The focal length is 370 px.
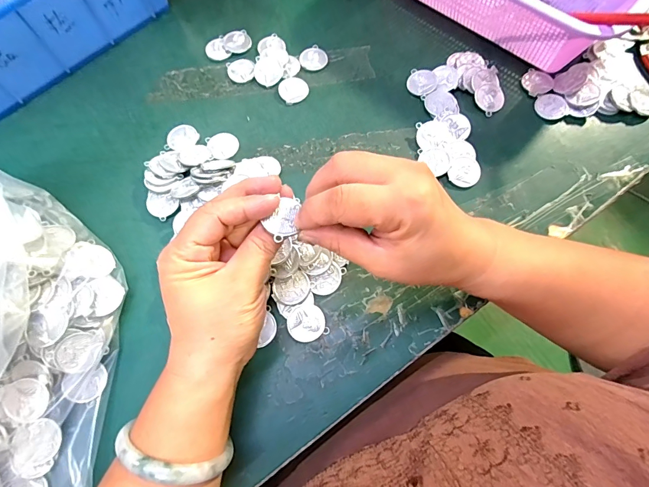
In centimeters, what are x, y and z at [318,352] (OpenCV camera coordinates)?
(-0.5, 8.5, 28.4)

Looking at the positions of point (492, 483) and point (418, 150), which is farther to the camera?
point (418, 150)

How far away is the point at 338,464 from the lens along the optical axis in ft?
0.743

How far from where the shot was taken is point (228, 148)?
0.349 m

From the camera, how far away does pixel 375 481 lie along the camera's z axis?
200mm

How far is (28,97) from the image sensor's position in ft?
1.237

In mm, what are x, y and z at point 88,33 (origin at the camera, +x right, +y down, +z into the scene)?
(-242, -214, 374)

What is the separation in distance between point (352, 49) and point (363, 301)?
0.889 ft

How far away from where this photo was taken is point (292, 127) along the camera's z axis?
359 millimetres

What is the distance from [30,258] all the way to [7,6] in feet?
0.761

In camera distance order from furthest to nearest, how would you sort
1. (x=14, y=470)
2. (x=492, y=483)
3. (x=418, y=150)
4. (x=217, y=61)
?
(x=217, y=61), (x=418, y=150), (x=14, y=470), (x=492, y=483)

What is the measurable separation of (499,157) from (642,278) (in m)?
0.154

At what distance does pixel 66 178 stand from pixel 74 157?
0.93 inches

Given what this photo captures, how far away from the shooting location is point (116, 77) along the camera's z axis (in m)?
0.383

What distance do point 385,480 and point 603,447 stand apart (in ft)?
0.345

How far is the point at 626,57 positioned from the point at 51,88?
590 mm

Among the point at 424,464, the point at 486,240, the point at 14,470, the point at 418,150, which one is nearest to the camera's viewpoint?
the point at 424,464

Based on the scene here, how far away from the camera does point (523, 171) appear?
1.105 feet

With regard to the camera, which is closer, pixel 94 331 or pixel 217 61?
pixel 94 331

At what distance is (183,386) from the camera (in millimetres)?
206

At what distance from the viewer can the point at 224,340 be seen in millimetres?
208

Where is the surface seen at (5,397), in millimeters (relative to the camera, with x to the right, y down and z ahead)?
(-218, 105, 250)

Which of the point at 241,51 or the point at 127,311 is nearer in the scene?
the point at 127,311
